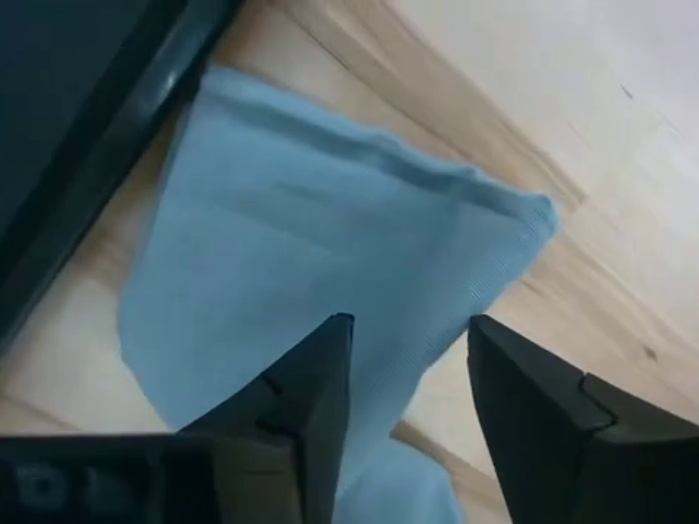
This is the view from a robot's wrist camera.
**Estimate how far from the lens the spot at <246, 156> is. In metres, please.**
roughly 0.128 m

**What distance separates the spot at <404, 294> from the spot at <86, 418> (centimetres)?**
roughly 12.1 cm

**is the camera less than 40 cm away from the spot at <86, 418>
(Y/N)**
Y

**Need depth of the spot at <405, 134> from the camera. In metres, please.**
roughly 0.130 m

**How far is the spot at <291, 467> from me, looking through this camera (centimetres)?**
roughly 5.8 cm

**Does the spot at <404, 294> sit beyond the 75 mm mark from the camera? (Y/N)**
Y

